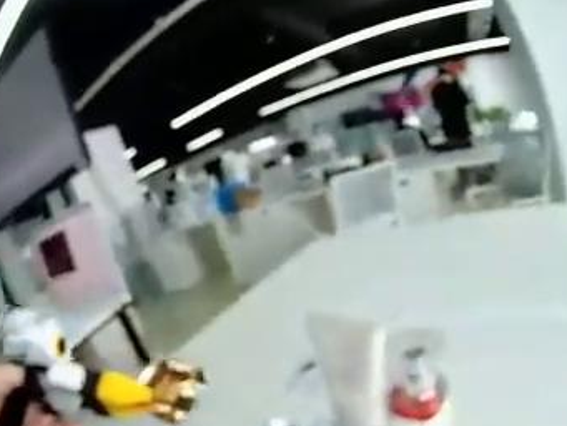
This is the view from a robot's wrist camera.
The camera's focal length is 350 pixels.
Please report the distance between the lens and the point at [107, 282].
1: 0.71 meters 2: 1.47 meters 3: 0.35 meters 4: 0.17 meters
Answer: 1: 0.71 meters
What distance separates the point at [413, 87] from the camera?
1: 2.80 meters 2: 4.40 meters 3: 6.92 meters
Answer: 2: 4.40 meters
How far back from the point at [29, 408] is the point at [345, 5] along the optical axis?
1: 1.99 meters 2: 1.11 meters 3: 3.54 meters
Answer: 3: 3.54 meters
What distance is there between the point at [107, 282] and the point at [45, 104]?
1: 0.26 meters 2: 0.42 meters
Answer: 2: 0.42 meters
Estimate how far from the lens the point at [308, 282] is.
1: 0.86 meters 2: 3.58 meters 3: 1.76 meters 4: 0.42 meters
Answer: 1: 0.86 meters
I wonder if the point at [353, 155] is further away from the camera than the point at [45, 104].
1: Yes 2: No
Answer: 1: Yes
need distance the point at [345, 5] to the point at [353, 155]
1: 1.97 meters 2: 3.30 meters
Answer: 1: 1.97 meters
